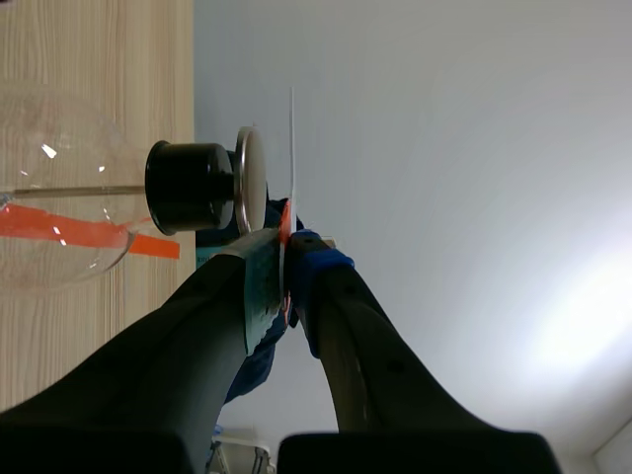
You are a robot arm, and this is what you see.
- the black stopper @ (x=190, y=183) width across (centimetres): 3.3
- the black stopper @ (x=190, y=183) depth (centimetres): 14.7
